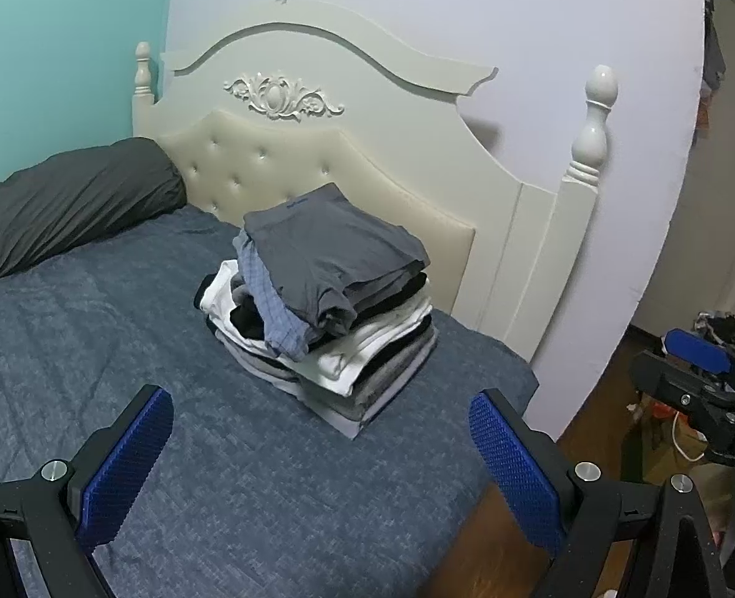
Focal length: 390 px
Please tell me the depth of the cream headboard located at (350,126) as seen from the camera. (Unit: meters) 0.761 m
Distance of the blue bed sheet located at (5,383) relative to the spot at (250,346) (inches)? 19.3 in
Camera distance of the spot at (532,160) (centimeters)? 69.4 cm
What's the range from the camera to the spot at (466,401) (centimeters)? 63.7 cm
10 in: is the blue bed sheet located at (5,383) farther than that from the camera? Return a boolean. true
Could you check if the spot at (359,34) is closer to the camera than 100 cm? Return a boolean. true
